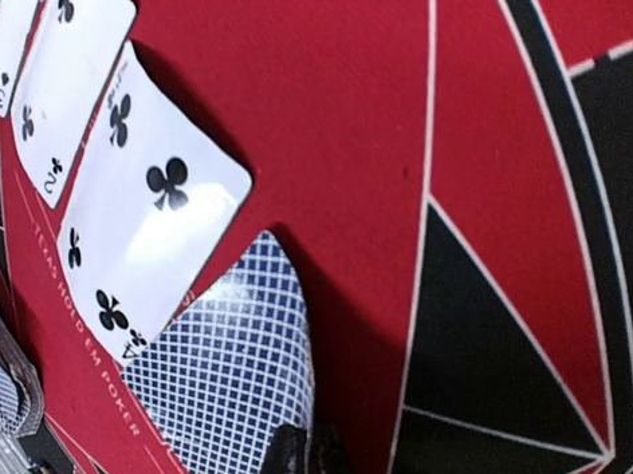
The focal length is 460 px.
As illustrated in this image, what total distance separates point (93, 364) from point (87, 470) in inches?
3.27

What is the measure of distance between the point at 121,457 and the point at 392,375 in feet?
0.44

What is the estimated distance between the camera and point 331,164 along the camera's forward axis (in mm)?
84

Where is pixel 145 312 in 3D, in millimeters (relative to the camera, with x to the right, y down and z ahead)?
(-48, 22, 121)

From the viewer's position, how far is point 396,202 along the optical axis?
0.08 meters

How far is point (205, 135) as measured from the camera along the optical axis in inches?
3.76

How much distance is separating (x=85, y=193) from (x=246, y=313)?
71 millimetres

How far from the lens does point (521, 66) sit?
0.204ft

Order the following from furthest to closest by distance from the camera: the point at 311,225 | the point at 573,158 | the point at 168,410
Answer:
the point at 168,410, the point at 311,225, the point at 573,158

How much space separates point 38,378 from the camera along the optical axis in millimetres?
198

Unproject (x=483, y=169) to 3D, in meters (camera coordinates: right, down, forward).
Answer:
(0.027, -0.011, 0.069)

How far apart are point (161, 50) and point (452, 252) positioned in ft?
0.28

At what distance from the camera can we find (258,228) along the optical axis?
0.317ft

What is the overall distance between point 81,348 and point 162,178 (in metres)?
0.10

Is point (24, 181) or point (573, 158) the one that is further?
point (24, 181)

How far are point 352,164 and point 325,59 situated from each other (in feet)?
0.07

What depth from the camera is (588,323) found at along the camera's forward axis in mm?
64

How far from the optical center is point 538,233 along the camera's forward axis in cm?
6.6

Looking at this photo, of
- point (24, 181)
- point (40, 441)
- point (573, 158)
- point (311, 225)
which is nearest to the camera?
point (573, 158)

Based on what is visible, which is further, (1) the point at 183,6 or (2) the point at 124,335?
(2) the point at 124,335

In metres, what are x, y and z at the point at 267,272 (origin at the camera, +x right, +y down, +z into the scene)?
(-0.010, 0.007, 0.094)

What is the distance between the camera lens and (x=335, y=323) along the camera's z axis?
0.296 ft

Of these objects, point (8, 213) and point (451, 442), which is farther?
point (8, 213)
